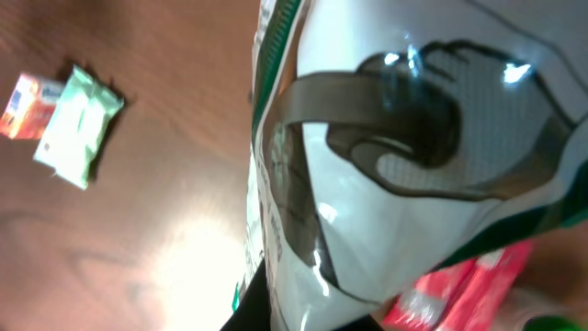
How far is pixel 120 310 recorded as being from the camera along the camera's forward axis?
401 millimetres

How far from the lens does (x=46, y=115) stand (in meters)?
0.362

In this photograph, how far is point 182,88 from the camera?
1.224ft

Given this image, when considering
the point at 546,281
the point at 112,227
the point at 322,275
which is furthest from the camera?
the point at 112,227

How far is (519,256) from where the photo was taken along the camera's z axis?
0.318 metres

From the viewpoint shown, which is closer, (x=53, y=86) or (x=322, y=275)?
(x=322, y=275)

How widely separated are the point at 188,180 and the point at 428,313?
0.325m

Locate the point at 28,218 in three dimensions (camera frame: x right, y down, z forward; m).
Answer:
(-0.365, 0.075, 0.409)

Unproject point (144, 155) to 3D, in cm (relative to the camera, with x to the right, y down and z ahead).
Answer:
(-19.0, -1.1, 38.4)

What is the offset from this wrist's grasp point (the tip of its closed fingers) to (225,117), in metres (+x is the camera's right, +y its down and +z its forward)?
(-0.081, -0.093, 0.274)

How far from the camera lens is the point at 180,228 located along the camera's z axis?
1.261 ft

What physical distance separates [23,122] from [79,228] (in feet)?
0.489

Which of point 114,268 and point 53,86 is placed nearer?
point 53,86

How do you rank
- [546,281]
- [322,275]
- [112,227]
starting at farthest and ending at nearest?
[112,227], [546,281], [322,275]

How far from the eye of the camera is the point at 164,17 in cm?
37.0

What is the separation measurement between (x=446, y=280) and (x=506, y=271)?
0.203 ft

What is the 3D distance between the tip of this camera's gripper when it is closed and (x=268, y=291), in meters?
0.031

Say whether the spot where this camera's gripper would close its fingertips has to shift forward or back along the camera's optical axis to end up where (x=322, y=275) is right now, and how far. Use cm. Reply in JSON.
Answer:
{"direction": "back", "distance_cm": 4.0}

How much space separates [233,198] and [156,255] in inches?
5.18

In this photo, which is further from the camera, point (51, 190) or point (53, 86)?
point (51, 190)

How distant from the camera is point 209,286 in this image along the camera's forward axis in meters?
0.385

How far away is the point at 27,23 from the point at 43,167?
0.627 feet

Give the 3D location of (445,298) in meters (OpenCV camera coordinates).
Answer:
(0.170, 0.148, 0.326)

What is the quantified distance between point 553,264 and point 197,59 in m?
0.483

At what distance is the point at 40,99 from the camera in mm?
346

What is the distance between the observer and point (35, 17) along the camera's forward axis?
389 millimetres

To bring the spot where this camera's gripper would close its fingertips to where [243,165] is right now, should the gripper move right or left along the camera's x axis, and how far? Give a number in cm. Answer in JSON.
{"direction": "left", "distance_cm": 6.0}
